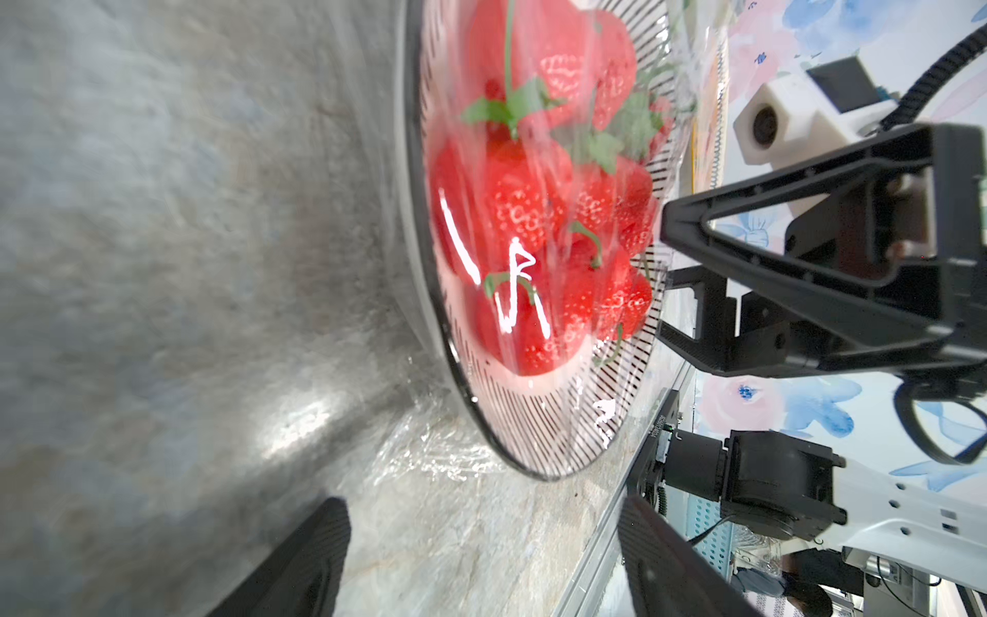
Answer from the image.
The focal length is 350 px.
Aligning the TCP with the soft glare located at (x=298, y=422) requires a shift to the left.
